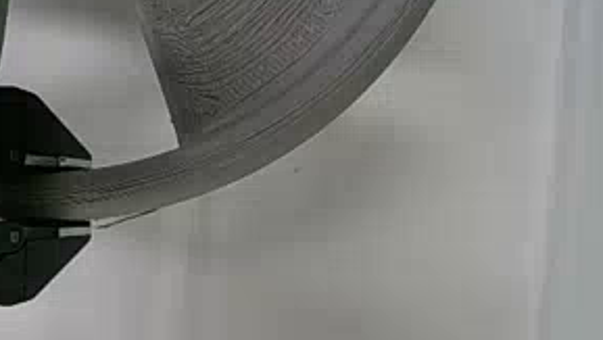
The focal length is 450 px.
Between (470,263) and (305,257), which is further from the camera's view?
(470,263)

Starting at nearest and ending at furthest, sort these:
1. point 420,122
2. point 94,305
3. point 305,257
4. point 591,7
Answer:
point 94,305, point 305,257, point 420,122, point 591,7

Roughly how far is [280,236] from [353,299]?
72 millimetres

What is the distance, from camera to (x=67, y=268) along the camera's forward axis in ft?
0.904

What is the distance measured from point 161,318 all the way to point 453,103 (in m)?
0.269

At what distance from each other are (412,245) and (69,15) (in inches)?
11.24

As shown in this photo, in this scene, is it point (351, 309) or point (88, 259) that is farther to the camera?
point (351, 309)

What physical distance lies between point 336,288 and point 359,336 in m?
0.040

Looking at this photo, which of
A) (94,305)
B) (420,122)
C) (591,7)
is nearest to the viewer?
(94,305)

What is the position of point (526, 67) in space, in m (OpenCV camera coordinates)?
(0.182, -0.082, 0.382)

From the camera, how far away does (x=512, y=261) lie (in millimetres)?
364

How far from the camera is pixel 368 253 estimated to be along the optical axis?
333 mm

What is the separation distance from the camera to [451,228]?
0.352 metres

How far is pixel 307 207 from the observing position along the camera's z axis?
1.063 ft

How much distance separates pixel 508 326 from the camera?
35.9 cm

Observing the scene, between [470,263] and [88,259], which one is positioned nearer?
[88,259]

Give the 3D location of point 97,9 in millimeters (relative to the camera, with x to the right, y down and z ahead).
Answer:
(-133, -104, 289)

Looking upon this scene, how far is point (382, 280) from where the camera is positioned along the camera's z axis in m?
0.334

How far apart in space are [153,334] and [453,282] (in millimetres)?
225

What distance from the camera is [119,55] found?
0.291 meters

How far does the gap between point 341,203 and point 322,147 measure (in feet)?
0.142

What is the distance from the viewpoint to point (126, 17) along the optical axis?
292 mm

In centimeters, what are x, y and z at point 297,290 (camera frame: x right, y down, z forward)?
(-0.3, 8.6, 31.6)
